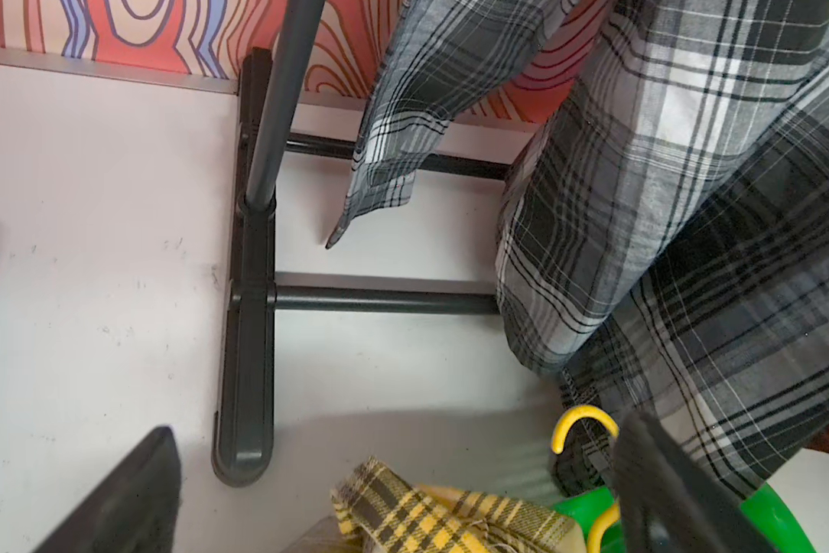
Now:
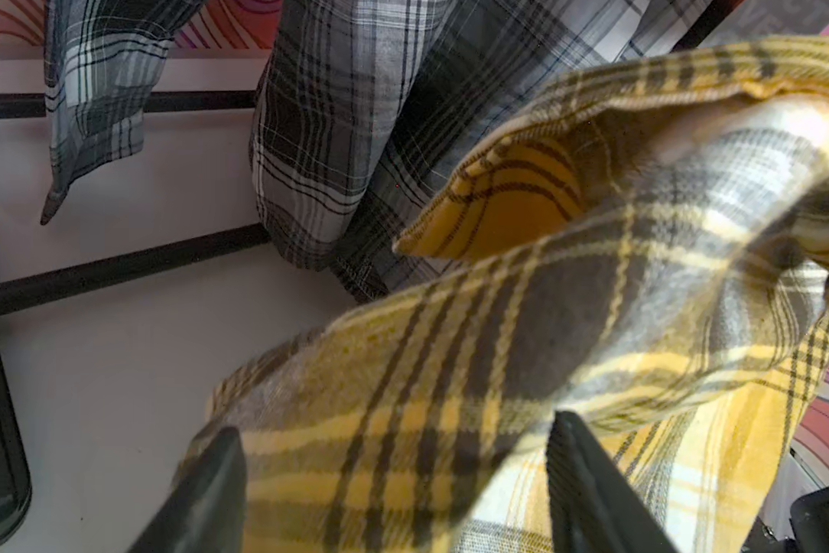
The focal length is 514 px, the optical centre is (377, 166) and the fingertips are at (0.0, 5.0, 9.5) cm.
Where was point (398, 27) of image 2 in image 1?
[673, 171]
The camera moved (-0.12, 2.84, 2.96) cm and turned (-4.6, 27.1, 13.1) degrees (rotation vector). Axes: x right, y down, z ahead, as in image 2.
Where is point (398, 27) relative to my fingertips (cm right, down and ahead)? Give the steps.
Match in image 1: (673, 171)
Lens distortion: small, but non-square pixels can throw off triangulation
Depth: about 27.3 cm
Right of the camera: about 1.1 cm
Down from the camera: about -6.9 cm
Offset = (right, down, depth) - fingertips = (1.1, -6.9, 27.3) - (0.0, 5.0, 9.5) = (1.1, -11.9, 17.8) cm
Between the fingers? no
